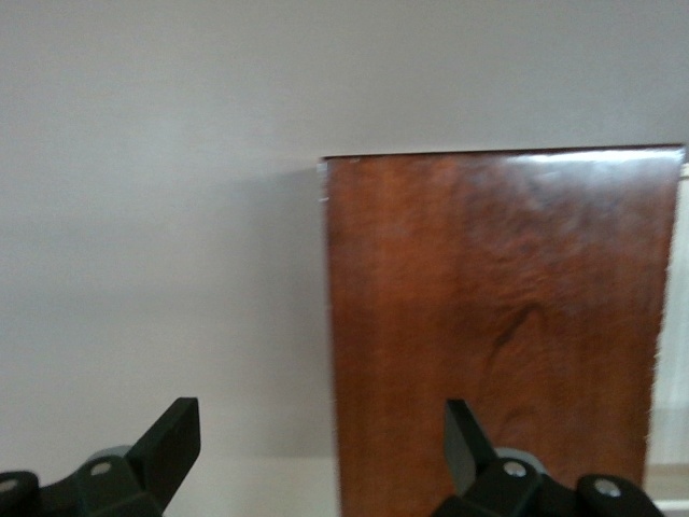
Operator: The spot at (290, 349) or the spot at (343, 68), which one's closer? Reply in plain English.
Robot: The spot at (343, 68) is the nearer one.
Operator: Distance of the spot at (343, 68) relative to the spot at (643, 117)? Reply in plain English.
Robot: Roughly 35.8 centimeters.
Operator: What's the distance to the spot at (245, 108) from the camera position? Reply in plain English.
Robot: I'd estimate 50.0 centimeters.
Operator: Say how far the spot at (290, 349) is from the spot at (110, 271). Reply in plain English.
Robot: Best guess: 25.9 centimeters.
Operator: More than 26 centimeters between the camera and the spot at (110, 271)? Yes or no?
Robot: Yes.
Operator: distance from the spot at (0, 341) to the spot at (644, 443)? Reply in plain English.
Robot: I'd say 76.3 centimeters.
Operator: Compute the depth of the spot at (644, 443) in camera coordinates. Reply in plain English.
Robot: Estimated at 33.9 centimeters.
